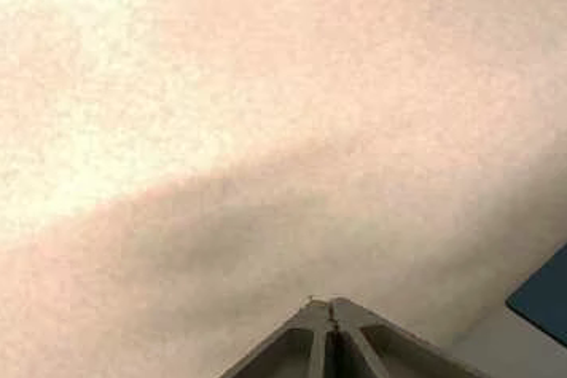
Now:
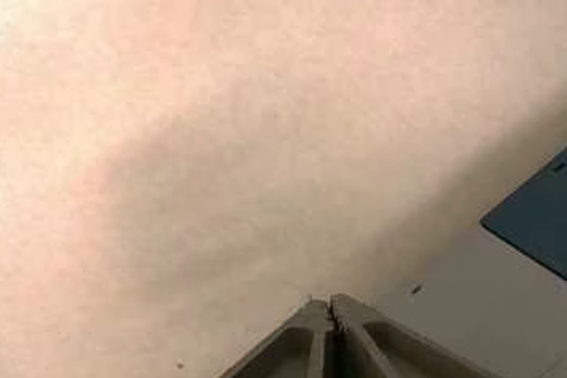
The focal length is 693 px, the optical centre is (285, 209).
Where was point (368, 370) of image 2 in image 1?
on the gripper
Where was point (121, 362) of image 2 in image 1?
out of view
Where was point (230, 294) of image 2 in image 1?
out of view
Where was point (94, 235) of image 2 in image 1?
hidden
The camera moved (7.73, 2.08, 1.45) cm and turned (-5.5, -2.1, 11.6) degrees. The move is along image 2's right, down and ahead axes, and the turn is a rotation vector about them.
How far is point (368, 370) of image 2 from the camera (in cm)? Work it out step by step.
In image 1: it moves with the camera, so can't triangulate
Depth by eye ≈ 10.5 cm
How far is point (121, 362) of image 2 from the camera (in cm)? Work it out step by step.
In image 1: out of view, so can't triangulate
Depth by eye ≈ 20.9 cm
